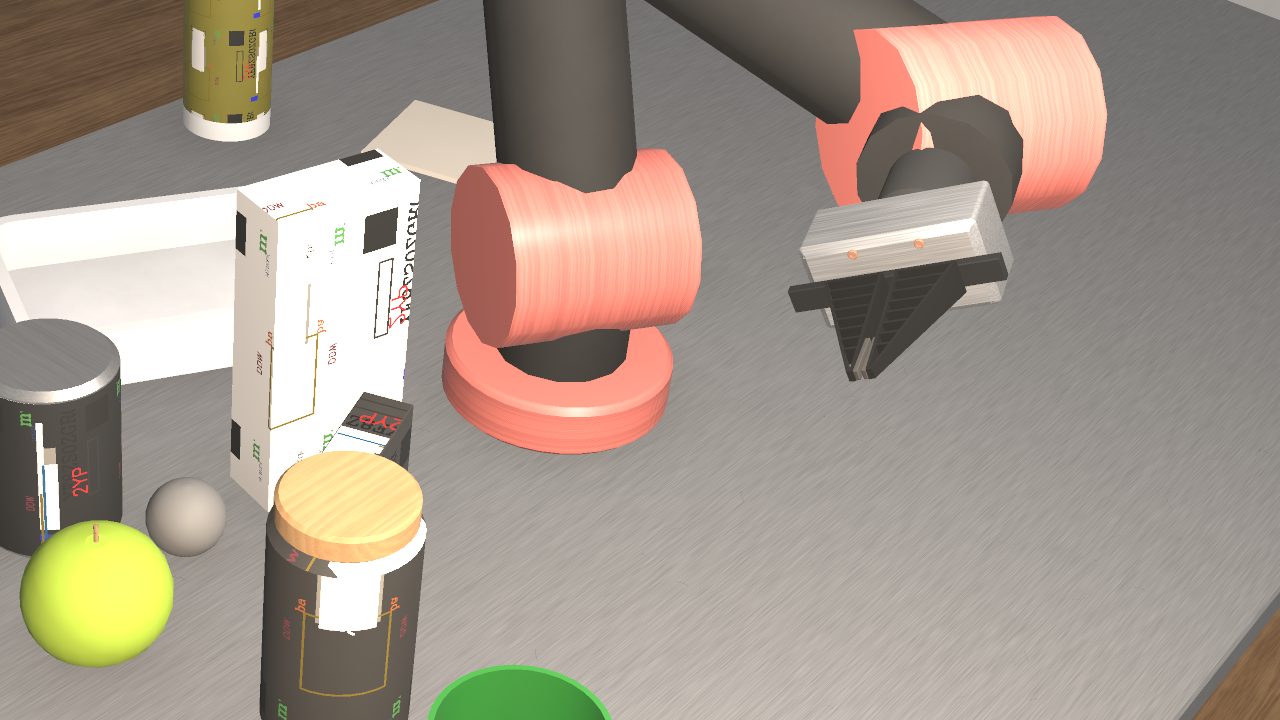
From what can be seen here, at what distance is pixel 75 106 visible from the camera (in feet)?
10.015

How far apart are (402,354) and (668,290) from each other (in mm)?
162

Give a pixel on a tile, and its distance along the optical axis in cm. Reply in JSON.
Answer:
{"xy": [436, 141], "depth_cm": 147.8}

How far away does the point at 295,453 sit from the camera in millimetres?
1098

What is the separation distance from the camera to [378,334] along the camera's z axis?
3.592 feet

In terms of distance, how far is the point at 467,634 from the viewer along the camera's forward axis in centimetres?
104.8

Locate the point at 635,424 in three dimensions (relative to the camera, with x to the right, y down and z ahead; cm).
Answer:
(-0.3, 3.9, 119.5)

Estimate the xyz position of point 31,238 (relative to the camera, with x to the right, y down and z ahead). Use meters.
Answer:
(-0.387, -0.077, 1.260)

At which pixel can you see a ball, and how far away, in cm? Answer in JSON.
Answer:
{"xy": [186, 517], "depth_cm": 104.1}

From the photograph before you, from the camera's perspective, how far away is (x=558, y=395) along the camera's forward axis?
1.177 m

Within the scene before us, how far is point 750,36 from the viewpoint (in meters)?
1.082

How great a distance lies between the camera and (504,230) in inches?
44.14

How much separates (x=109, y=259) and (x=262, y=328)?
28.8 centimetres

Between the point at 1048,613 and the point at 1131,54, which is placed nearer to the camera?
the point at 1048,613

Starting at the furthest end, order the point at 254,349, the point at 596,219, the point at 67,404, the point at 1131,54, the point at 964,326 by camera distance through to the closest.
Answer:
the point at 1131,54
the point at 964,326
the point at 596,219
the point at 254,349
the point at 67,404

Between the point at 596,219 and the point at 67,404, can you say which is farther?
the point at 596,219

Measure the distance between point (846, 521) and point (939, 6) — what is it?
79.5 cm

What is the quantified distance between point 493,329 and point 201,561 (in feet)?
0.712

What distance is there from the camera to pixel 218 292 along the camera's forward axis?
1.276 m
